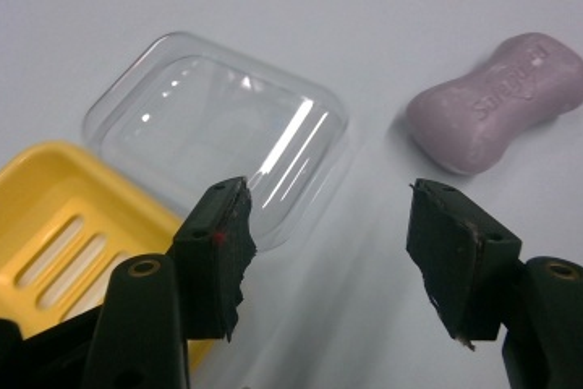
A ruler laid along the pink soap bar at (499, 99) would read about 9 cm.
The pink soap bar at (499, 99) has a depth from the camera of 16 cm.
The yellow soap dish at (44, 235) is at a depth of 17 cm.
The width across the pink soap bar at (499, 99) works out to 4 cm.
